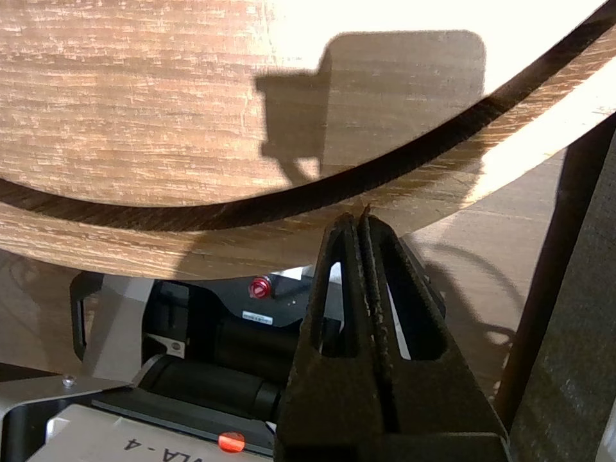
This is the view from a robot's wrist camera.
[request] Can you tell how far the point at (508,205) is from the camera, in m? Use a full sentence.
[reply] The estimated depth of the point at (508,205) from the camera is 0.652 m.
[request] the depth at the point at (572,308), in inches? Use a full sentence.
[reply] The camera sees the point at (572,308) at a depth of 21.1 in.
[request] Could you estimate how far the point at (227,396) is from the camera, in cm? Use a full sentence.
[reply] The camera sees the point at (227,396) at a depth of 40.9 cm.
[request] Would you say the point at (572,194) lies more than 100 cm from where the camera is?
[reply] no
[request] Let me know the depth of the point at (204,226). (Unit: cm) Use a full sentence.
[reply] The point at (204,226) is at a depth of 16.3 cm.
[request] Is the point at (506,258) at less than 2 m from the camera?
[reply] yes
